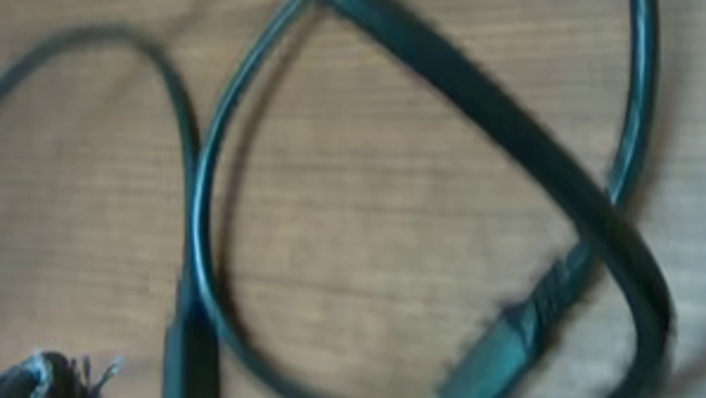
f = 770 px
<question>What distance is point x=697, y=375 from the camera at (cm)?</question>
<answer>12.7cm.</answer>
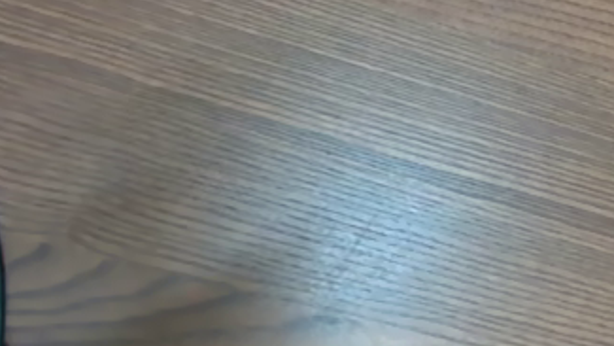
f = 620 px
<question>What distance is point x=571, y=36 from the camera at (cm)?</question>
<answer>35.5cm.</answer>
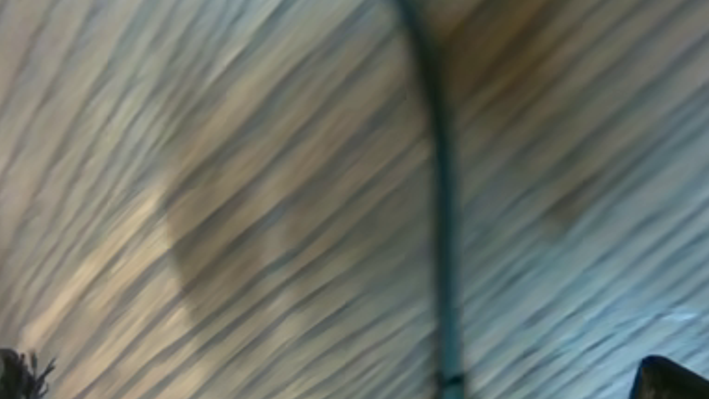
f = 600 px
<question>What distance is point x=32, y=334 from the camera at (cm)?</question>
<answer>16.3cm.</answer>
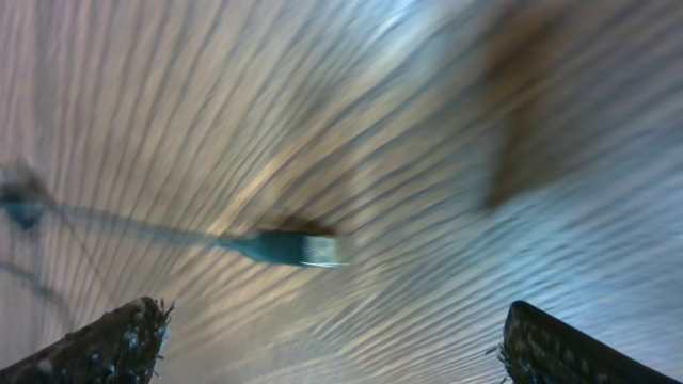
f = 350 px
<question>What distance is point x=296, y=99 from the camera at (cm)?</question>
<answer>12.4cm.</answer>
